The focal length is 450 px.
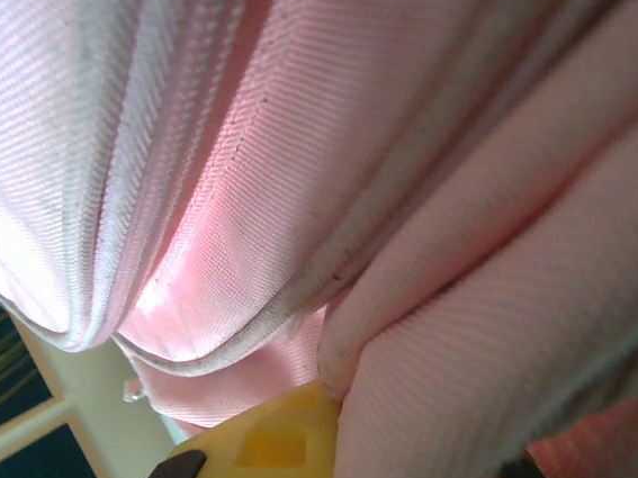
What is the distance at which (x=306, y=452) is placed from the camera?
0.064 meters

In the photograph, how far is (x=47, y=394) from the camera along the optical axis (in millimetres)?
701

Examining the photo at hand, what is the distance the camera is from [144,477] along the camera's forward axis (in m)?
0.707

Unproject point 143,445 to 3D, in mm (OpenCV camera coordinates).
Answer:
(-283, 334, 721)

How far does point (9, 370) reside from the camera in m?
0.694

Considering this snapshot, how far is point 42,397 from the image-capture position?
69.7 cm

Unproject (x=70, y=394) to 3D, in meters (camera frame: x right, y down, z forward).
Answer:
(-0.393, 0.246, 0.712)

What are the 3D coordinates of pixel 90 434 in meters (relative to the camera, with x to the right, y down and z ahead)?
(-0.356, 0.306, 0.701)

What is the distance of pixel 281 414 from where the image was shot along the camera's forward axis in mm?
74

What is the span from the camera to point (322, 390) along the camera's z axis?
8.2 centimetres

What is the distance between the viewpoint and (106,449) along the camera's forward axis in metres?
0.702

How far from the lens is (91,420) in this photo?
2.324 ft
